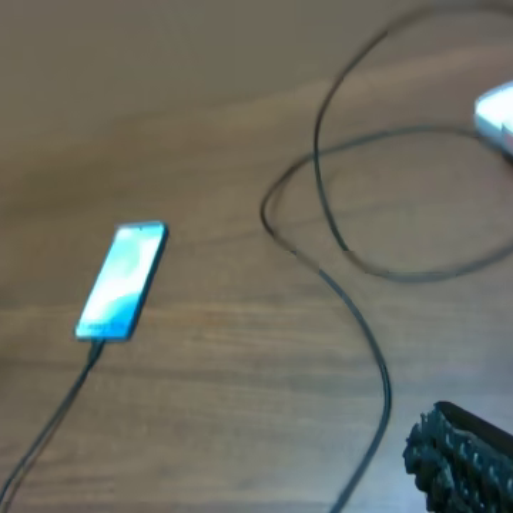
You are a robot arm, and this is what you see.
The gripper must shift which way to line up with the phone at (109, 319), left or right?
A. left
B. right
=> A. left
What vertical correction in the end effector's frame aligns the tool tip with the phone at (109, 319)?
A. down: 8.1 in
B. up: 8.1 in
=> A. down: 8.1 in
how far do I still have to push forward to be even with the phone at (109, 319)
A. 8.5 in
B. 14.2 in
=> B. 14.2 in
